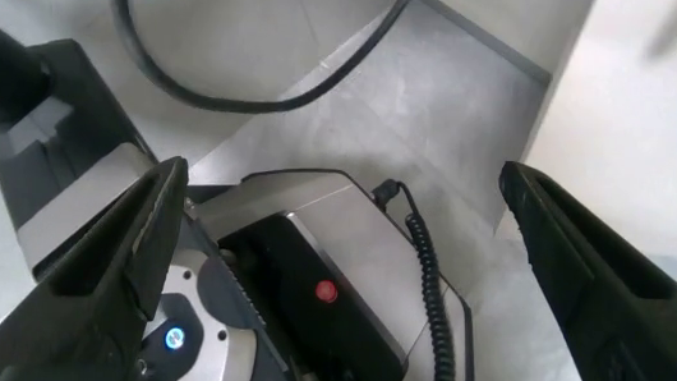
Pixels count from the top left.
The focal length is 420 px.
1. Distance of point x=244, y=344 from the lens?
It's 437 millimeters away.
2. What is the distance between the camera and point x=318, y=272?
About 719 millimeters.
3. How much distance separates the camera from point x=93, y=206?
Estimated at 470 millimeters.
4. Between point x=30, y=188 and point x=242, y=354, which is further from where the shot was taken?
Point x=30, y=188 is farther.
